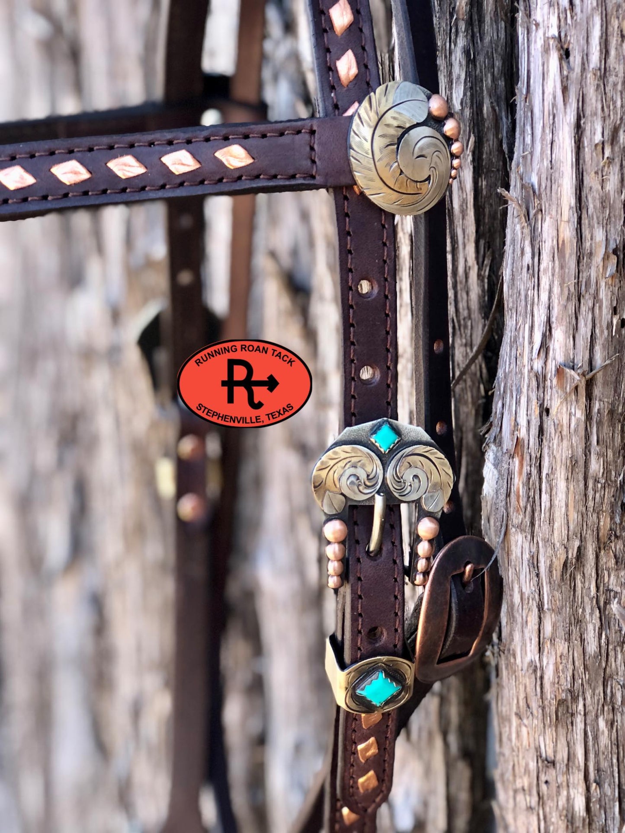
Input: How far away from the viewer does the spot at pixel (319, 145) sit?
[A] 0.394 m
[B] 0.244 m
Output: B
Input: What distance separates the brass buckle at pixel (441, 607) from the camera?
[A] 0.138 m
[B] 0.072 m
[C] 0.266 m
[D] 0.512 m
Output: C
Input: camera to the german silver hardware at pixel (383, 472) distance pls
[A] 0.555 m
[B] 0.256 m
Output: B
Input: From this vantage point, how far off is the spot at pixel (411, 462)?
[A] 0.531 m
[B] 0.126 m
[C] 0.258 m
[D] 1.091 m
Output: C
Input: the depth at the spot at pixel (354, 686)?
[A] 0.185 m
[B] 0.372 m
[C] 0.263 m
Output: C
Input: how far apart the brass buckle at pixel (441, 607) and the german silver hardware at pixel (383, 472)
[A] 0.093 m
[B] 0.393 m
[C] 0.045 m
[D] 0.191 m
Output: C
Input: Depth estimate for the spot at pixel (543, 362), please.
[A] 0.270 m
[B] 0.595 m
Output: A
